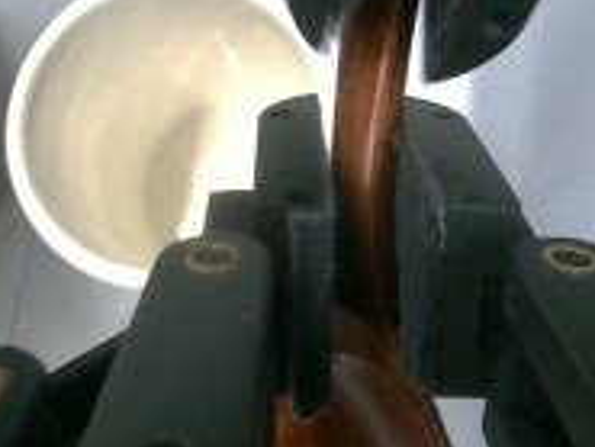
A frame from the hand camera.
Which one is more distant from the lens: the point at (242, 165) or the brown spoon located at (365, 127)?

the point at (242, 165)

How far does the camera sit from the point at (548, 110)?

19.2 cm

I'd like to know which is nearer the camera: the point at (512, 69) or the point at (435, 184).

the point at (435, 184)

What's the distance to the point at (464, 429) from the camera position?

17.8 cm

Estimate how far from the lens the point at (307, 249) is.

6.9 cm

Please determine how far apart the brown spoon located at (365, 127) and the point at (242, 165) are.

10.0 cm

